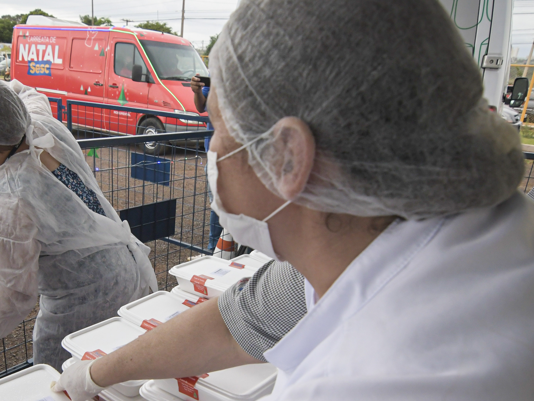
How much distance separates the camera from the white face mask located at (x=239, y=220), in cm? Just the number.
65.9

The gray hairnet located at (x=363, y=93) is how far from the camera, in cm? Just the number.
51.1

